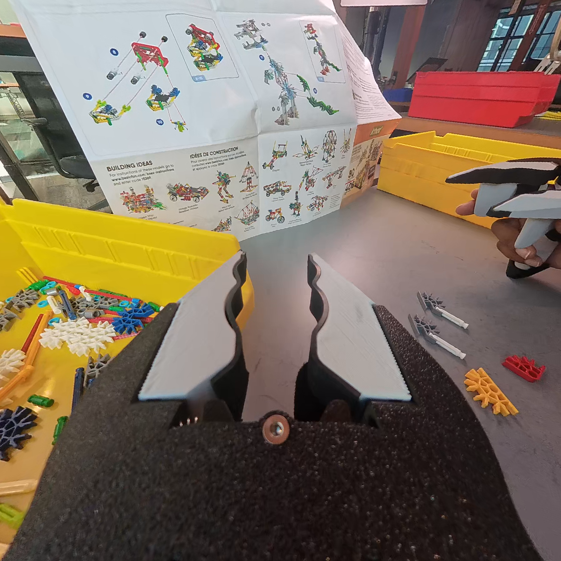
From this vantage point, how far off is the spot at (143,237)? Answer in millimeters.
Answer:
around 218 mm
Does the camera see the spot at (141,191) from a shorter distance than the spot at (447,82)? Return a boolean.
Answer:
true
How far away does the spot at (272,31) sit from the point where this was shot? Answer in millimeters.
Answer:
around 295 mm
Please determine whether the spot at (230,33) is closer to the camera than the spot at (477,370). Return a boolean.
Answer:
false
